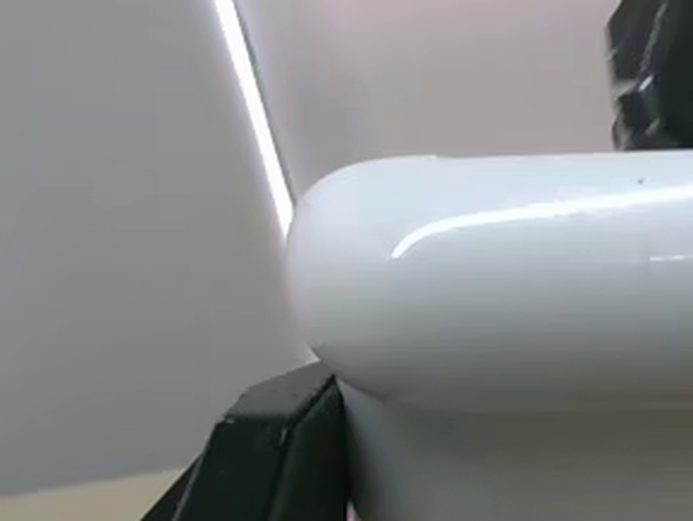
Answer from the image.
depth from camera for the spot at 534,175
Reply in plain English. The estimated depth of the spot at 534,175 from the camera is 80 millimeters.
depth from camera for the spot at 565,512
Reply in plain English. The estimated depth of the spot at 565,512 from the camera is 87 millimeters.
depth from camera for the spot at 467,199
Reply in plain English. The estimated depth of the spot at 467,199 from the camera is 80 millimeters.
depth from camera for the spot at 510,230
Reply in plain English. The estimated depth of the spot at 510,230 from the camera is 77 millimeters.
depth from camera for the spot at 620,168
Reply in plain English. The estimated depth of the spot at 620,168 from the camera is 78 millimeters.
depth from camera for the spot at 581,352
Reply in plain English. The estimated depth of the spot at 581,352 from the camera is 75 millimeters.
